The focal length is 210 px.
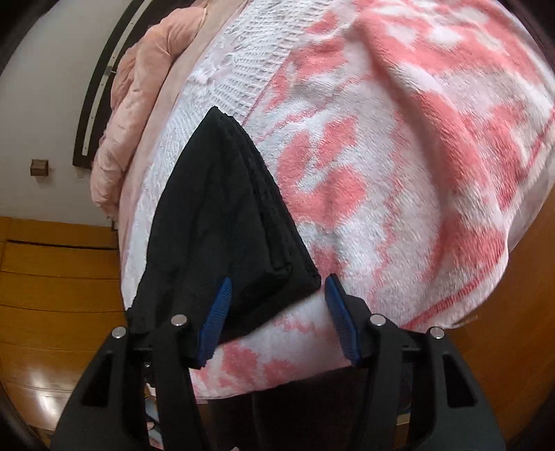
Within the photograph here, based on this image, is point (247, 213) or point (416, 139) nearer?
point (416, 139)

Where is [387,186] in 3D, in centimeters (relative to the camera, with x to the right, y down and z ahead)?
(5.6, -2.1, 9.8)

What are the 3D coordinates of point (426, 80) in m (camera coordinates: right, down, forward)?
(0.077, -0.077, 0.070)

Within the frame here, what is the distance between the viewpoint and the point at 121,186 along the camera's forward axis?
106.9cm

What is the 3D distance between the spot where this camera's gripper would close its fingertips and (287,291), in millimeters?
6

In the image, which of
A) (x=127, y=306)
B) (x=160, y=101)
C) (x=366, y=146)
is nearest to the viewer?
(x=366, y=146)

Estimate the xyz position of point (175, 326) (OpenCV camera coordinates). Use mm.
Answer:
(-41, 39, 71)

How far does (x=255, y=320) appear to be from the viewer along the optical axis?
5.85 inches

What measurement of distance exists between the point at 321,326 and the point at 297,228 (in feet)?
0.211

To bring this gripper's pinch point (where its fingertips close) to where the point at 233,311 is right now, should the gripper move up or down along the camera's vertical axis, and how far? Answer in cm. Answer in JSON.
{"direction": "down", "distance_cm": 2.8}

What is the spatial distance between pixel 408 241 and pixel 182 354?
0.107 metres

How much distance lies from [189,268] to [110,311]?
7.041ft

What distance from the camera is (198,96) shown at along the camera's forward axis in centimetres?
30.3

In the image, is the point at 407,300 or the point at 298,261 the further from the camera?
the point at 298,261

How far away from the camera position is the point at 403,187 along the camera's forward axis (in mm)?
92

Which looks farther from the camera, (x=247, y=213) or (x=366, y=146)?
(x=247, y=213)

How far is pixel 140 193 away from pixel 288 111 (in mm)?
553

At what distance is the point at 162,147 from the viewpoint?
416 millimetres

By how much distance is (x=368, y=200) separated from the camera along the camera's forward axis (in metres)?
0.105

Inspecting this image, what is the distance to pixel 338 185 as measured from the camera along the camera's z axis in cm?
12.0

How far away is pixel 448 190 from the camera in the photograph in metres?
0.071

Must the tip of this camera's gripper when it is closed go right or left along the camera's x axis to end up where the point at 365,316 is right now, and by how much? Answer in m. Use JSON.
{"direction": "right", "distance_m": 0.036}

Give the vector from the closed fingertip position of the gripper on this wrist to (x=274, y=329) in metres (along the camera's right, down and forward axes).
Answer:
(-0.004, 0.036, 0.010)

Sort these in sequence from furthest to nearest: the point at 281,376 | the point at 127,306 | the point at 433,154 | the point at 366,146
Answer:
the point at 127,306 > the point at 281,376 > the point at 366,146 > the point at 433,154

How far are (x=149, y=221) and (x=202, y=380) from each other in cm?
36.9

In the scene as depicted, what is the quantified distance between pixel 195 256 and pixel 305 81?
18.9 centimetres

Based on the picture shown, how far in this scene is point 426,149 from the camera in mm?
79
